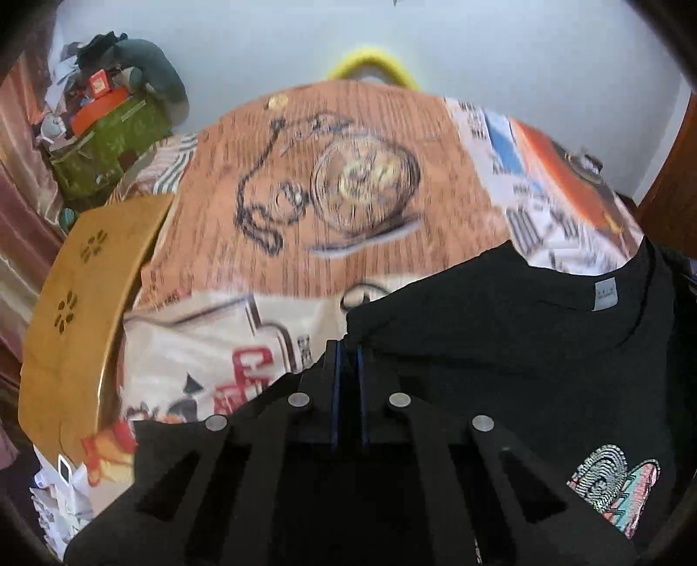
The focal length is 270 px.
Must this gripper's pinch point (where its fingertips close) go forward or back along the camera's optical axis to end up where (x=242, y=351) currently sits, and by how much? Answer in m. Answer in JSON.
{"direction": "forward", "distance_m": 0.088}

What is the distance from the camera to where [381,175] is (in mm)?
282

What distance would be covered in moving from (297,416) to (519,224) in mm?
266

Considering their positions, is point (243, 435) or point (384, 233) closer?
point (243, 435)

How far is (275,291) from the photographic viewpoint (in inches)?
9.83

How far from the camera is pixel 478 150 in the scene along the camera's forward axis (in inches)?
12.13

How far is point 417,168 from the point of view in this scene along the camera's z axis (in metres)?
0.274

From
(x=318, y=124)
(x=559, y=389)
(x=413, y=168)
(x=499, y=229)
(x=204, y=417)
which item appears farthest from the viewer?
(x=318, y=124)

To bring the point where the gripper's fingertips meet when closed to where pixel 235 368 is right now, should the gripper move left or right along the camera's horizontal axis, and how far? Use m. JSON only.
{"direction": "left", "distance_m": 0.098}

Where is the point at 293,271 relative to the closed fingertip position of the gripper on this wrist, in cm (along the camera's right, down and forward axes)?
(-5.6, -4.6, 13.1)

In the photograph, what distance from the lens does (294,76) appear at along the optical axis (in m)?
0.858

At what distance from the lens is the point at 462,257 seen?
22.8 centimetres

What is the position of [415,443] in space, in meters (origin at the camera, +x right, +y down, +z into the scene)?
(0.017, 0.042, 0.059)

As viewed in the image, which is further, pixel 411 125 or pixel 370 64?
pixel 370 64

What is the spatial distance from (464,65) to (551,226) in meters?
1.041

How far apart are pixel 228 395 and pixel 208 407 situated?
0.069 ft

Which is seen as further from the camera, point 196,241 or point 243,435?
point 196,241

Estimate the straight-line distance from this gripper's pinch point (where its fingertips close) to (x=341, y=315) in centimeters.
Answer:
10.0

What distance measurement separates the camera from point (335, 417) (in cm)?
7.2

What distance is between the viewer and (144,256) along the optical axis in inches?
12.13

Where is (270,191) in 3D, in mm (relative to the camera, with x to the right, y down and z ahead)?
(-94, -107, 297)

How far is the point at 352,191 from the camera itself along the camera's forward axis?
0.954ft

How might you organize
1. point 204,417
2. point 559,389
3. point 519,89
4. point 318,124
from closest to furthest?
point 559,389, point 204,417, point 318,124, point 519,89

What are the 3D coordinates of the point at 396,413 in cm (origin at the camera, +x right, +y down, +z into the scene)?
(1.4, 3.9, 7.1)

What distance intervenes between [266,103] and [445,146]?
0.270 meters

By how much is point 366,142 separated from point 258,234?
170mm

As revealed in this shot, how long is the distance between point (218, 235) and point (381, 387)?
248 mm
